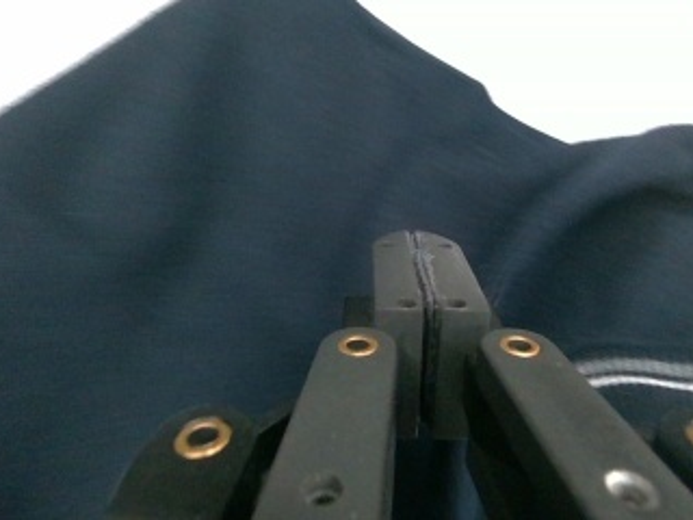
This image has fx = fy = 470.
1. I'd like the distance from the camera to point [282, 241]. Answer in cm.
14.8 centimetres
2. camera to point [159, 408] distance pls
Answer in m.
0.112 metres
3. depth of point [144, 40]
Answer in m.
0.161 metres
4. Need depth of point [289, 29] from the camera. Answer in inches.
6.9 inches
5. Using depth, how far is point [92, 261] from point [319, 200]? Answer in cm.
7.1 centimetres
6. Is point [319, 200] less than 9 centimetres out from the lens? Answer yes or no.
No
